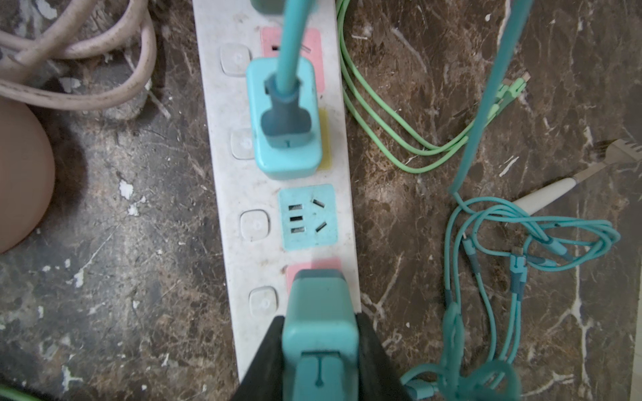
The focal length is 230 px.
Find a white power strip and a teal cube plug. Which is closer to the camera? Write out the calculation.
White power strip: at (230, 25), depth: about 11.9 cm
Teal cube plug: at (288, 155), depth: about 8.3 cm
Comparison: 8.3 < 11.9
Answer: teal cube plug
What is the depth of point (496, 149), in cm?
19.7
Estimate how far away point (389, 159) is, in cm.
17.1
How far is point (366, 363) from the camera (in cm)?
6.9
